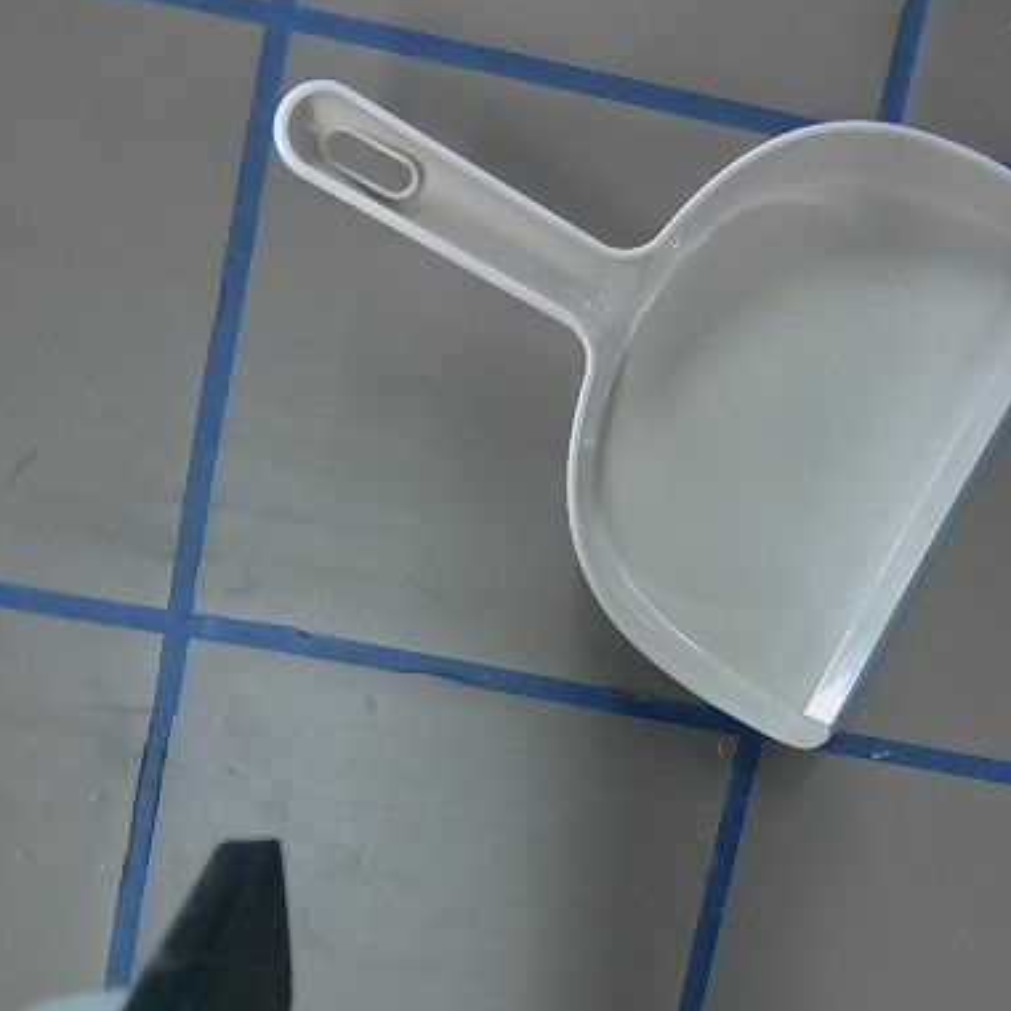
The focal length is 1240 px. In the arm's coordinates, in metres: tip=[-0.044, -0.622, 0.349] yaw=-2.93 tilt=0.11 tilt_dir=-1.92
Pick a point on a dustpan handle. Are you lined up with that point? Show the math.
Dustpan handle: at (344, 144)
Spot straight below the gripper: (570, 543)
Error right in the picture ~ -0.082 m
Error up in the picture ~ 0.153 m
Picture right, in the arm's axes = (cos(yaw), sin(yaw)) = (cos(-2.93), sin(-2.93)) = (-0.978, -0.210)
Picture up, in the arm's axes = (-sin(yaw), cos(yaw)) = (0.210, -0.978)
Move = error right * picture right + error up * picture up = -0.082 * (-0.978, -0.210) + 0.153 * (0.210, -0.978) = (0.112, -0.132) m
New position = tip + move = (-0.044, -0.622) + (0.112, -0.132) = (0.068, -0.754) m
Length of the move = sqrt(0.112**2 + (-0.132)**2) = 0.173 m
Lined up (within 0.02 m)? 0.173 >= 0.02, so no
